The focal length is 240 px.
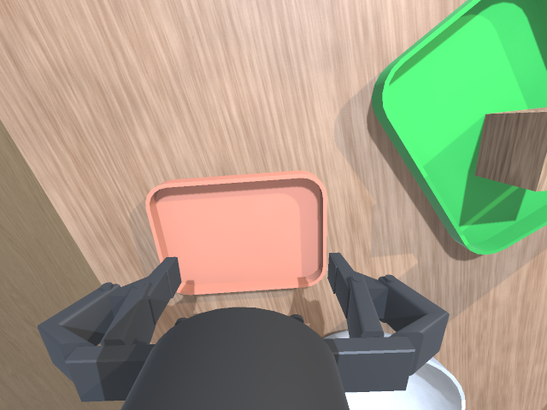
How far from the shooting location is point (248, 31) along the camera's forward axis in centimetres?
15.3

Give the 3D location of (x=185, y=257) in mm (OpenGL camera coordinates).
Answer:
(-77, -46, -205)

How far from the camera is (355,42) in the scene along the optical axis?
6.15 inches

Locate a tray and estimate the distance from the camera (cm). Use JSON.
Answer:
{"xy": [242, 231], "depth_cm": 19.7}

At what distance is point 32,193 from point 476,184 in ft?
5.29

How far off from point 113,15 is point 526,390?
1.745ft

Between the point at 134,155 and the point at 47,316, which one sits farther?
the point at 47,316

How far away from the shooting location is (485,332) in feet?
0.80

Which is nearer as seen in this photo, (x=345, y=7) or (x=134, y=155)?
(x=345, y=7)

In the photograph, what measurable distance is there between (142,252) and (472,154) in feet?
0.91

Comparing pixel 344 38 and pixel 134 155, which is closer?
pixel 344 38

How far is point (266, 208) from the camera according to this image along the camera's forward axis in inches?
7.53

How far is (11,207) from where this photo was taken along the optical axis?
1.15 metres

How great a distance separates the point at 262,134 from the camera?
17.5 cm

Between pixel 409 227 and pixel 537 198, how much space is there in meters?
0.10

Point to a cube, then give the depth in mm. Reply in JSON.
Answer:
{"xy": [514, 149], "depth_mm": 152}

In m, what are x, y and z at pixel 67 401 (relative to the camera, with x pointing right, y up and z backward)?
(-1.410, -1.339, -1.617)

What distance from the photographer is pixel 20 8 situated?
0.15m

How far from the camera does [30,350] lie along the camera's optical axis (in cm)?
145.9
